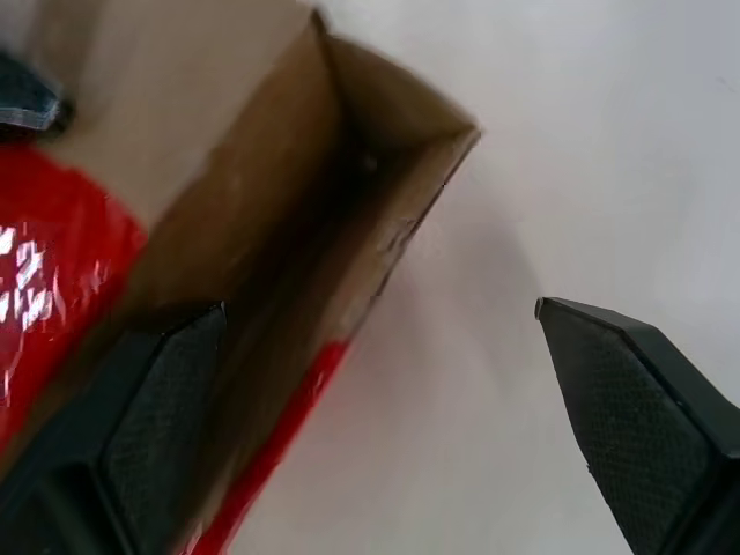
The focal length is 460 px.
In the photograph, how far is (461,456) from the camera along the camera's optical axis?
0.108 metres

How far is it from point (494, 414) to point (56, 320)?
0.092m

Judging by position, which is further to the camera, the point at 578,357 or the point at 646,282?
the point at 646,282

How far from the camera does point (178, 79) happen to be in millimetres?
82

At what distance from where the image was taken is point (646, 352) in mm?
69

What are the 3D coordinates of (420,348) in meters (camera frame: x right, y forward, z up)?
(0.015, 0.116, -0.019)

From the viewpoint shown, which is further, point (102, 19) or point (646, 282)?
point (646, 282)

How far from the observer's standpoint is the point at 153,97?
81 millimetres

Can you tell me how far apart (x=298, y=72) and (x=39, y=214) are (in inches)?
2.02

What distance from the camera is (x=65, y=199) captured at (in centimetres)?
7.6

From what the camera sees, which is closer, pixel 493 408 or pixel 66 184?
pixel 66 184

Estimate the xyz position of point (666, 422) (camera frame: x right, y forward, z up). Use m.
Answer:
(0.043, 0.063, -0.021)

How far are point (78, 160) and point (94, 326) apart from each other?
29 mm

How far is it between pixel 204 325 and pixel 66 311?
0.072 ft

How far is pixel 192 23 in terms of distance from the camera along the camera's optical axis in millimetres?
83

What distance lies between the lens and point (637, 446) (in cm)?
6.8

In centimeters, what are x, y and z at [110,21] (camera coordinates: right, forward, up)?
(-4.6, 8.3, 4.6)

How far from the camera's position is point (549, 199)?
0.123 metres

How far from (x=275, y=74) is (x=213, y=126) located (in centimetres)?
1.5

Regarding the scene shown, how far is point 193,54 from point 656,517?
10.6 cm

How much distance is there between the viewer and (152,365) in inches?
2.58
